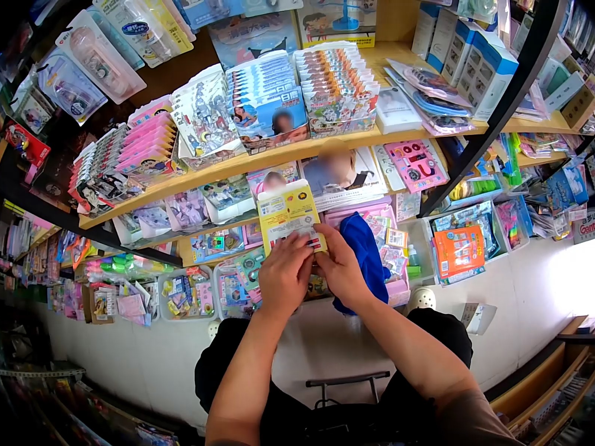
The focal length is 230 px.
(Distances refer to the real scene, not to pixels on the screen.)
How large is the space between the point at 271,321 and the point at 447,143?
587 millimetres

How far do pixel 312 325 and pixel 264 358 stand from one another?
19.18 inches

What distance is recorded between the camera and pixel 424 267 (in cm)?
74.8

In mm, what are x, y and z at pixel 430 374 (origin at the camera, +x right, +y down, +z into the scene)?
(178, 206, 220)

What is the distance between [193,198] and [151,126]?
0.225 metres

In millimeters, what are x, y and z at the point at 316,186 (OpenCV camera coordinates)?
(38, -73, 461)

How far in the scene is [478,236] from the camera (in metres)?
0.634

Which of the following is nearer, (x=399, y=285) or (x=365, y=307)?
(x=365, y=307)

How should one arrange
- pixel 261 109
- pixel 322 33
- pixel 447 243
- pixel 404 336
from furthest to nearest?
pixel 447 243 > pixel 322 33 > pixel 404 336 > pixel 261 109

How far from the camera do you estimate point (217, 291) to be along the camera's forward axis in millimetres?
777

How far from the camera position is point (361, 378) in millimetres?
670

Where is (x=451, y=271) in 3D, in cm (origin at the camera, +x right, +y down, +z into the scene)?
(51.6, 16.6, 63.1)

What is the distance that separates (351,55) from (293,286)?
1.085 ft

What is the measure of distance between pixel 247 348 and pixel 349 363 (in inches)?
23.78

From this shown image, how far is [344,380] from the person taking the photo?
26.31 inches

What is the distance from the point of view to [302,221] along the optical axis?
1.303 feet

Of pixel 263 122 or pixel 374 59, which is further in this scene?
pixel 374 59

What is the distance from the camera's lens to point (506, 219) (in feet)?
2.120

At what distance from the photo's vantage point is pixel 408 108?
0.273m

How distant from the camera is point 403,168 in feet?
1.560

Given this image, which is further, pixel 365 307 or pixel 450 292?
pixel 450 292

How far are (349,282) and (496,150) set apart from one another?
542mm

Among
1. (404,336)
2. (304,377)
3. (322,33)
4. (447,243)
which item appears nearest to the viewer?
(404,336)
